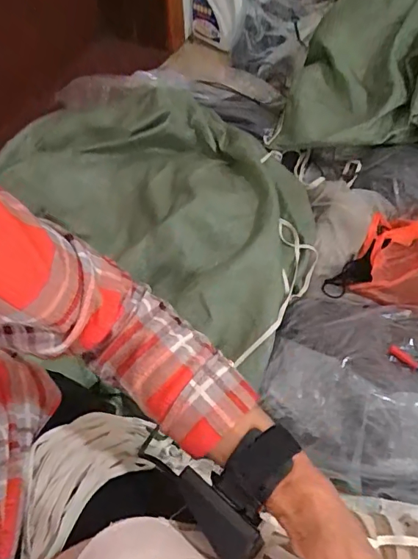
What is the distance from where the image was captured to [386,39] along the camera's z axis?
4.322 ft

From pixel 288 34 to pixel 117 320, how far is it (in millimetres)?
1264

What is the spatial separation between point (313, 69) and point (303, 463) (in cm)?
99.1

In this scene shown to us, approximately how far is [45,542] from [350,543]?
0.747ft

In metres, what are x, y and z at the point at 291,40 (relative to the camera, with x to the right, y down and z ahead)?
(0.241, -0.698, 1.296)

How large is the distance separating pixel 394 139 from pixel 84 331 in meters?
0.892

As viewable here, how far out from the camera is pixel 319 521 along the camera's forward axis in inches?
10.48

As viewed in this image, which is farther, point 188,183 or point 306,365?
point 188,183

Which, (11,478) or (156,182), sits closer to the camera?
(11,478)

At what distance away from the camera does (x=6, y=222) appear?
0.239 metres

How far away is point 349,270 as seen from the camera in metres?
0.827

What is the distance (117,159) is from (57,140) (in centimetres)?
13.2

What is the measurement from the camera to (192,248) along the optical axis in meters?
0.785

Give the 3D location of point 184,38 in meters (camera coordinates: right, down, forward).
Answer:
(-0.082, -0.800, 1.487)

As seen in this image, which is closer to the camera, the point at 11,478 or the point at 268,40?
the point at 11,478

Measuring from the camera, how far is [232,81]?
1194 mm

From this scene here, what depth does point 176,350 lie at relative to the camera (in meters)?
0.318

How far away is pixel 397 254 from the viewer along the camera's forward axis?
0.833 metres

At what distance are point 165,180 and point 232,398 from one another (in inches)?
26.04

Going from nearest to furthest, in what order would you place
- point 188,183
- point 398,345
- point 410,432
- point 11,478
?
point 11,478 → point 410,432 → point 398,345 → point 188,183

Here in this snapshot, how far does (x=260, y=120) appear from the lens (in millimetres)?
1037

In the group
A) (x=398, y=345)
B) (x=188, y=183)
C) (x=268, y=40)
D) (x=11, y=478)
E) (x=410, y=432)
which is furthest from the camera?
(x=268, y=40)

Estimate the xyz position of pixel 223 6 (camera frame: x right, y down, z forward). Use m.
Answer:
(0.044, -0.802, 1.311)
